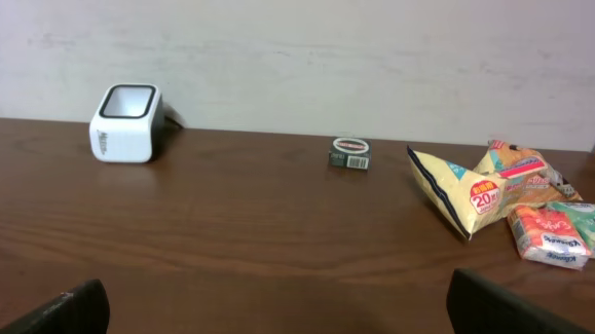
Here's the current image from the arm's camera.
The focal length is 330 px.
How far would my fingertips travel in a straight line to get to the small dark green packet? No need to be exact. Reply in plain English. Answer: The distance separating the small dark green packet from the fingertips is 0.44 m.
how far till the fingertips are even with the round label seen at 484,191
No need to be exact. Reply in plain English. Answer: Measured along the approach axis, the fingertips are short of the round label seen at 484,191 by 0.26 m.
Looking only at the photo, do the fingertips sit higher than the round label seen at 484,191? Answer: No.
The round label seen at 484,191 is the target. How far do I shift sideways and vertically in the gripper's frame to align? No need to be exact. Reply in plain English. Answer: To center the round label seen at 484,191 on the tool axis, the gripper moves 0.23 m to the right and 0.09 m down.
